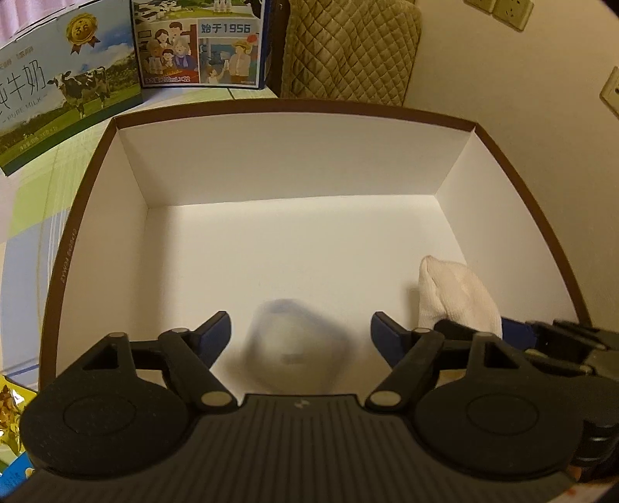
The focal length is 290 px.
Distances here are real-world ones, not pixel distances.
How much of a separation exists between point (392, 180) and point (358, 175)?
0.045 m

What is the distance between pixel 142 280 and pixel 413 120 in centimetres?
28.5

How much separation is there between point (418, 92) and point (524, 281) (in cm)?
67.6

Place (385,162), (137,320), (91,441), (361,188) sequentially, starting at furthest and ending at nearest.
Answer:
(361,188)
(385,162)
(137,320)
(91,441)

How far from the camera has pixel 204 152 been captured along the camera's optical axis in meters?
0.228

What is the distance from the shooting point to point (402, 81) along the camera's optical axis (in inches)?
26.21

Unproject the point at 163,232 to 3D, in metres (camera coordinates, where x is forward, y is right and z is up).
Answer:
(0.259, -0.135, 0.014)

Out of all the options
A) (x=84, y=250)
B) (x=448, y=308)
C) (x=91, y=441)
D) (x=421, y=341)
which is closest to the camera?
(x=91, y=441)

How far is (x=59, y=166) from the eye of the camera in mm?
287

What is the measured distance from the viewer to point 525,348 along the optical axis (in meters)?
0.138

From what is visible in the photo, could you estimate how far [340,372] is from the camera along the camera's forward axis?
21.7 cm

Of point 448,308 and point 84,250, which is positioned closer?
point 84,250

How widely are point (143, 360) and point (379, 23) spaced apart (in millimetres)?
727

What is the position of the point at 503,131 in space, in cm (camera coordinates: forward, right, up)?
(51.3, 47.0, 26.8)

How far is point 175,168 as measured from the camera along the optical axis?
235mm

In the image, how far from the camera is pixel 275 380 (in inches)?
8.16

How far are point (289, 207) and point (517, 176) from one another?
230 mm

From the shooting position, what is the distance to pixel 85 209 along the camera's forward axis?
140 mm

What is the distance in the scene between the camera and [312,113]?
0.215 meters

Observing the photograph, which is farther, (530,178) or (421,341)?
(530,178)

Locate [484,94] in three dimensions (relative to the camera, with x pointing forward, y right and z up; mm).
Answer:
(515, 432, 359)

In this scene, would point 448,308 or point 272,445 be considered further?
point 448,308

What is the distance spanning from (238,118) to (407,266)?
0.685 ft
